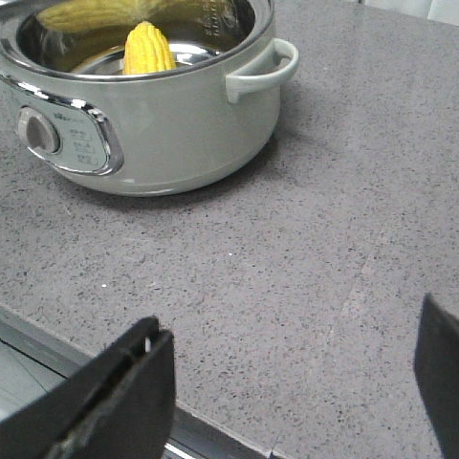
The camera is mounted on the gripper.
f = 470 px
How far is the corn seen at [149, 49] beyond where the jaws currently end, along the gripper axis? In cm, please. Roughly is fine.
Roughly 37 centimeters.
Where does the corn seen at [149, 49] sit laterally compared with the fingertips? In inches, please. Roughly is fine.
Left: 5 inches.
